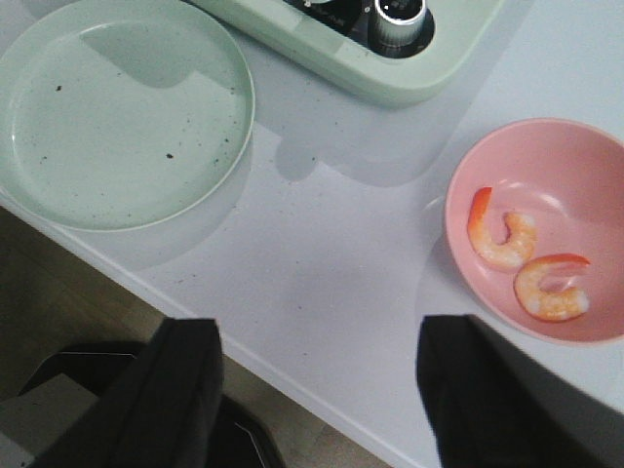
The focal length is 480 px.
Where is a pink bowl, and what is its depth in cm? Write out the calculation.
Position in the image: (553, 170)
Endpoints: (534, 119), (534, 334)
Apparent size = 334 - 119 = 215 px
Physical size ≈ 13.0 cm
Distance = focal length × physical size / apparent size = 480 × 13.0 / 215 = 29.0 cm
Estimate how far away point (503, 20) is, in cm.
39.1
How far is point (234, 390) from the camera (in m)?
1.026
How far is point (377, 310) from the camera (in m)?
0.315
